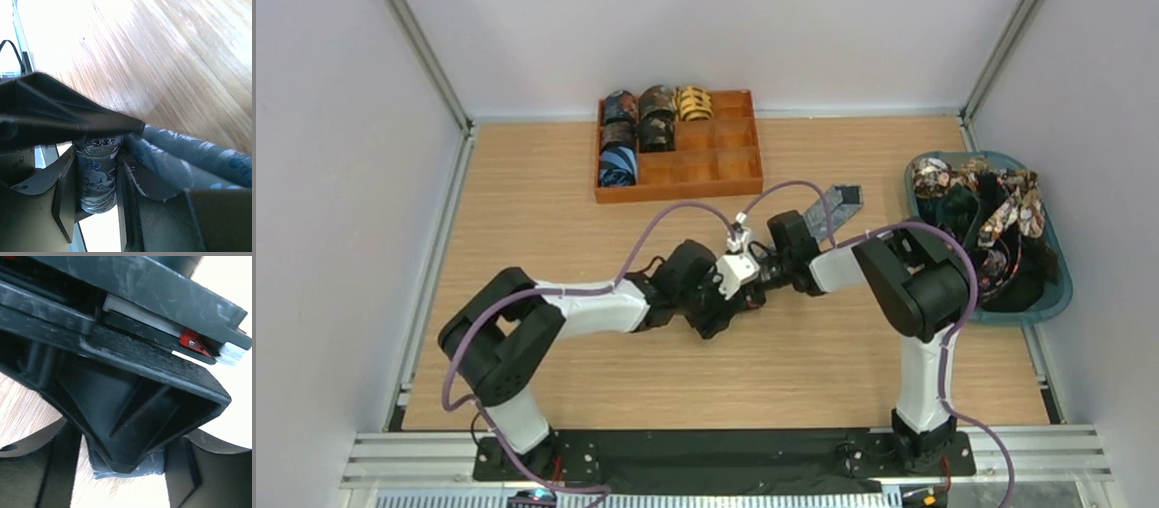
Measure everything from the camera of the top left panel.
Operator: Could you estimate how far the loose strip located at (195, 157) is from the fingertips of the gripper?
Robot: approx. 74mm
